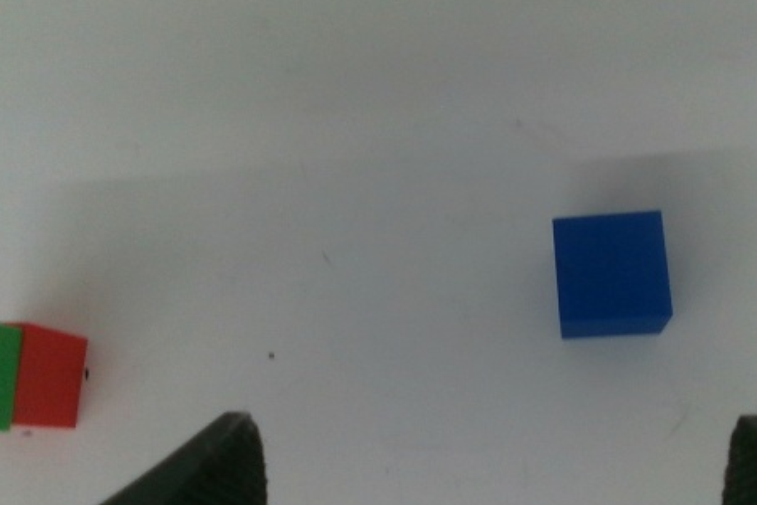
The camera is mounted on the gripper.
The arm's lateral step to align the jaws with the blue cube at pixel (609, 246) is 2.5 inches right.
